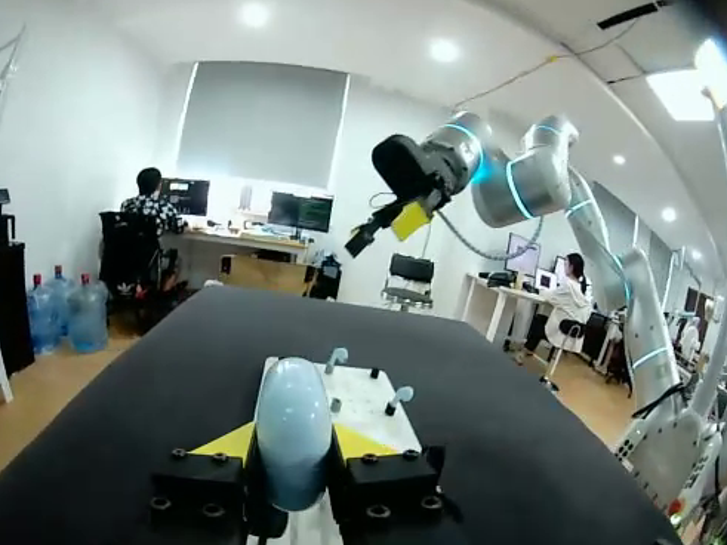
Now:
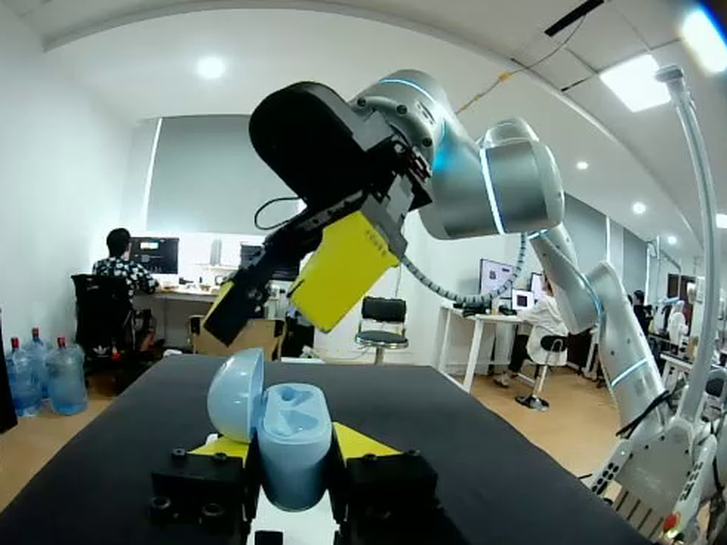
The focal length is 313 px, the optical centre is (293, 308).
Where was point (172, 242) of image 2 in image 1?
[202, 184]
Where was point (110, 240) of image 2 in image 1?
[140, 179]
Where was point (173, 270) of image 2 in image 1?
[202, 212]
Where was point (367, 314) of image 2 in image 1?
[395, 272]
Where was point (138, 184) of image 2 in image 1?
[170, 125]
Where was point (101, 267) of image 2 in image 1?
[130, 205]
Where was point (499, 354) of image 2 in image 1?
[517, 331]
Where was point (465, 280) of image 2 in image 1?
[494, 249]
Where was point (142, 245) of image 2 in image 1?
[172, 186]
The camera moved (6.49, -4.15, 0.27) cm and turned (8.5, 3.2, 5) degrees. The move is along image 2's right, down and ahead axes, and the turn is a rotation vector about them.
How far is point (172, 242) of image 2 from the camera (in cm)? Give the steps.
Same point in image 1: (202, 184)
Lens distortion: too large to triangulate
Depth by eye ≈ 264.2 cm
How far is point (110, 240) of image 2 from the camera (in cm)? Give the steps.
Same point in image 1: (140, 179)
Lens distortion: too large to triangulate
Depth by eye ≈ 206.5 cm
